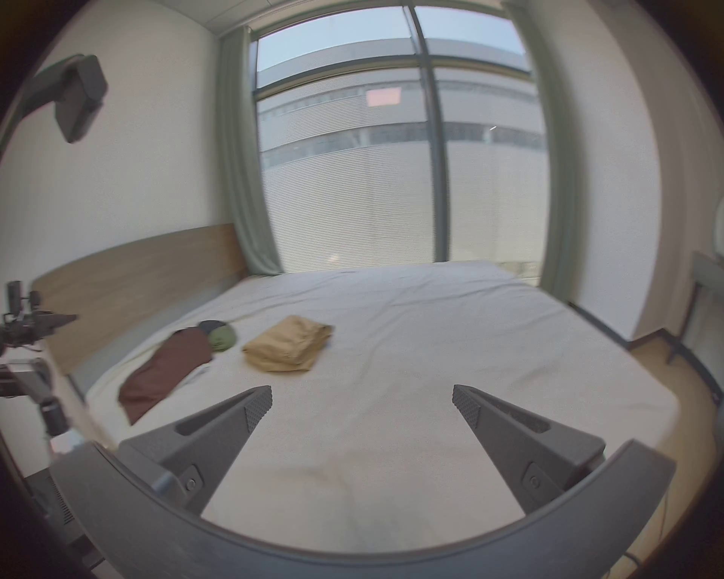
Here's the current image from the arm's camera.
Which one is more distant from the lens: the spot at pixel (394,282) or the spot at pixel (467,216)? the spot at pixel (467,216)
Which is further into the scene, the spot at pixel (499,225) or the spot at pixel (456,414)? the spot at pixel (499,225)
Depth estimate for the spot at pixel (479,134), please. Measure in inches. 41.8 inches
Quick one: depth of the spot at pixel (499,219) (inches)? 49.3 inches
